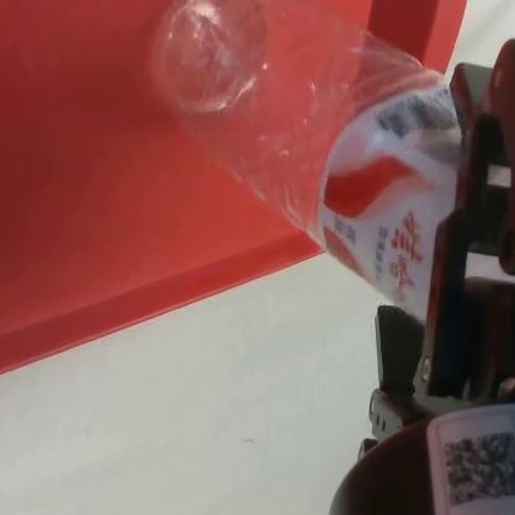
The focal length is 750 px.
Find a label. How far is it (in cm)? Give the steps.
Location: (388, 184)
Edge pixels: (365, 279), (414, 92)
Size in pixels = √((414 - 365)² + (279 - 92)²) = 193 px
Physical size ≈ 6.0 cm
Depth = focal length · physical size / size in pixels = 750 · 6.0 / 193 = 23.3 cm
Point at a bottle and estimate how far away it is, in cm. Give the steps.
Location: (328, 120)
Edge pixels: (269, 201), (387, 44)
Size in pixels = √((387 - 269)² + (201 - 44)²) = 196 px
Physical size ≈ 6.7 cm
Depth = focal length · physical size / size in pixels = 750 · 6.7 / 196 = 25.6 cm
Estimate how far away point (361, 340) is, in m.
0.55
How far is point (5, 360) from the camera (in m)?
0.32
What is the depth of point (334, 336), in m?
0.52
